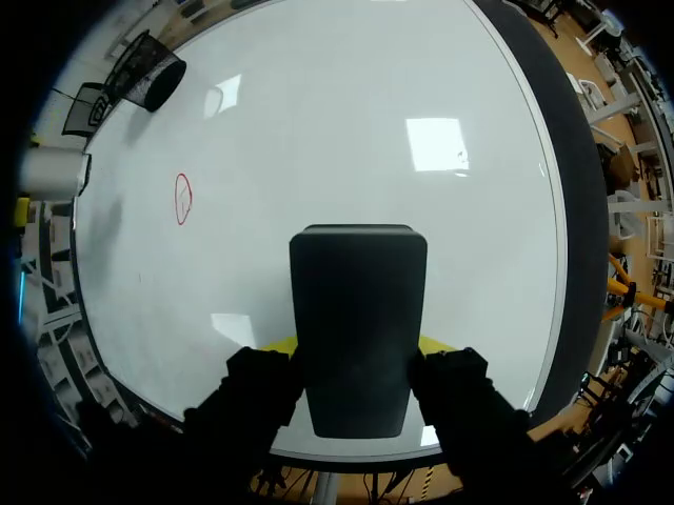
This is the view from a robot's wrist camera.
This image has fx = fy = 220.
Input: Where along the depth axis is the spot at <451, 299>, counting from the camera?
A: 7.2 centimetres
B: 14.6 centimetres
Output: B
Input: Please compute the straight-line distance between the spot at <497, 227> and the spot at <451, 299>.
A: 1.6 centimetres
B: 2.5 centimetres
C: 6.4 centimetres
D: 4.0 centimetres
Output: C
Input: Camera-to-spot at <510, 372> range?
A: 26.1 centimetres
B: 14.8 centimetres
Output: B
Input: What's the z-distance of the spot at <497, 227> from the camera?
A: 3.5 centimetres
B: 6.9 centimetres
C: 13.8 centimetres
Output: C
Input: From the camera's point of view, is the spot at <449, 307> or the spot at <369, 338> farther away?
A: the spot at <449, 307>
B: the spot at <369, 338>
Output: A
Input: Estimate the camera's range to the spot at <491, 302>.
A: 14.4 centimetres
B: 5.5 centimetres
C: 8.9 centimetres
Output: A
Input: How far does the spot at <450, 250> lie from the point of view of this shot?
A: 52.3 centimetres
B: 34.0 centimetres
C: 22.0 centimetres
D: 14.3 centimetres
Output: D
